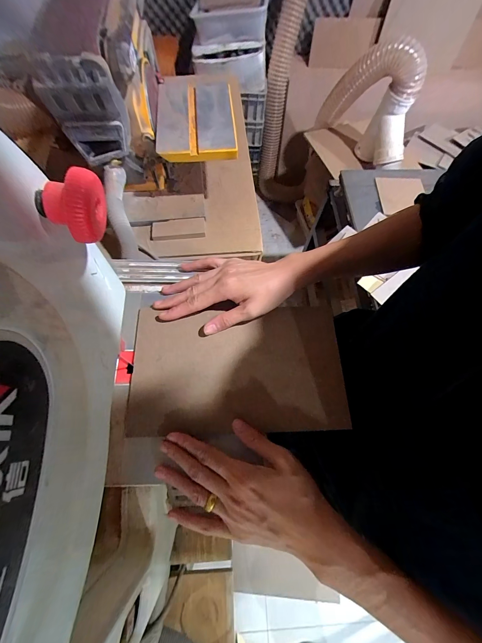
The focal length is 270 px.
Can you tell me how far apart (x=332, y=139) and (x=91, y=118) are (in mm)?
1235

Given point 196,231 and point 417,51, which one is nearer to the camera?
point 196,231

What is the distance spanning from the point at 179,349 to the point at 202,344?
0.093 ft

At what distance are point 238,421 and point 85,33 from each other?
57.4cm

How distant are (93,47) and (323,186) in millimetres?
1327

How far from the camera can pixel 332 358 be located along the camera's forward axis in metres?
0.341

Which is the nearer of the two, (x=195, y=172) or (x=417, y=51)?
(x=195, y=172)

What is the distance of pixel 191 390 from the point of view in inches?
12.45

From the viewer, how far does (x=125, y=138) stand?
1.661ft

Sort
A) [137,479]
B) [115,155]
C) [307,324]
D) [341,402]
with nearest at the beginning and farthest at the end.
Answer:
[137,479] < [341,402] < [307,324] < [115,155]

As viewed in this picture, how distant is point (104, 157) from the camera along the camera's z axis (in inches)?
20.96

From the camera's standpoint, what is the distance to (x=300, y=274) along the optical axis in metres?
0.338

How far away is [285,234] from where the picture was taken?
1705 mm

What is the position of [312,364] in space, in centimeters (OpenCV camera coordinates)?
(8.7, 5.3, 33.3)

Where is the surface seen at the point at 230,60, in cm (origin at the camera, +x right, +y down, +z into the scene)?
(-4.7, -117.1, 121.9)

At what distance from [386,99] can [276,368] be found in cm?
138.0

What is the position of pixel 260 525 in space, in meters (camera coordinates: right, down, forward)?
(0.018, 0.187, 0.249)

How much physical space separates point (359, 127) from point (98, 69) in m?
1.402

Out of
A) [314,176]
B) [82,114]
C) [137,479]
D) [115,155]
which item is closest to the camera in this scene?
[137,479]

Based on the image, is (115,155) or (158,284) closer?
(158,284)

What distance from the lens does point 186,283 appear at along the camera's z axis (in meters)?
0.358

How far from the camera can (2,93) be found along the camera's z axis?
2.464 ft

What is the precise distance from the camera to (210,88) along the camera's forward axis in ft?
1.965
